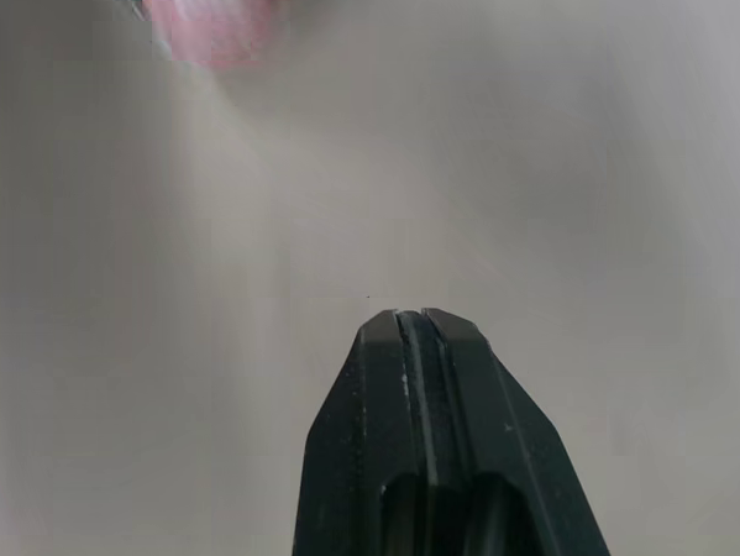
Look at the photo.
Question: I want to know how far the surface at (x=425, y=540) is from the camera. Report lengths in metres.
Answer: Approximately 0.059 metres

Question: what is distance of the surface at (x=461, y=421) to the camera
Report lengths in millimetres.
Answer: Approximately 61 millimetres

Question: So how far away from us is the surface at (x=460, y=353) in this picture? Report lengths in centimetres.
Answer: Approximately 6.9 centimetres

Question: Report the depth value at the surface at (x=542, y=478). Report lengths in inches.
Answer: Approximately 2.2 inches

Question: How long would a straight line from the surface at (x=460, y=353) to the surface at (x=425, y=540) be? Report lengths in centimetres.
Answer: Approximately 2.5 centimetres

